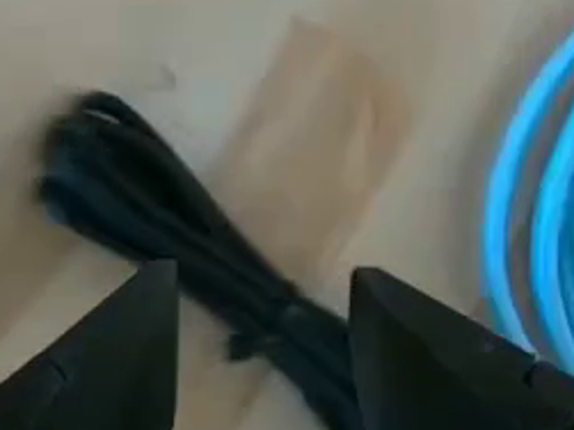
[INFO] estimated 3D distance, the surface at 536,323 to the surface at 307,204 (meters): 0.07
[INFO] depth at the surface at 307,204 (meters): 0.19
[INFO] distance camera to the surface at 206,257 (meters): 0.17
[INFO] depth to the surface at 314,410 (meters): 0.19
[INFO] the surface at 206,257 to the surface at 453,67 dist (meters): 0.09
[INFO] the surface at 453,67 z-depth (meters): 0.20
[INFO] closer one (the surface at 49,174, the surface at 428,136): surface at 49,174
